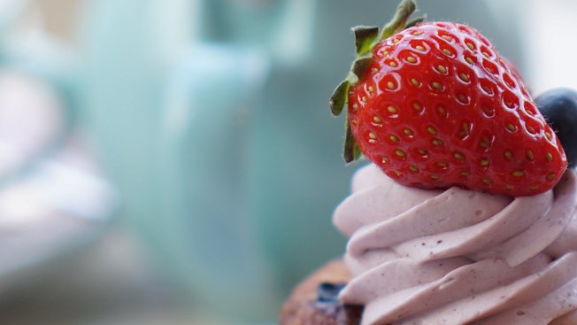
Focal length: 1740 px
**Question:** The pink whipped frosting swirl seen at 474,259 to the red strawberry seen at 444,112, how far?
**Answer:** 3.0 cm.

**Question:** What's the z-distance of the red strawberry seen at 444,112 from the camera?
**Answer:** 28.3 cm.

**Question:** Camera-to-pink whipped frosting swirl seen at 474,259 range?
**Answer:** 30.1 cm.

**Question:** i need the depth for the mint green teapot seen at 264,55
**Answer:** 36.7 cm.

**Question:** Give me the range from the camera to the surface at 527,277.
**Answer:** 29.9 cm.

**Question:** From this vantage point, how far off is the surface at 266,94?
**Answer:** 37.0 cm.

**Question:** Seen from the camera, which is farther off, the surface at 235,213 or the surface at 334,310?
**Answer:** The surface at 235,213.

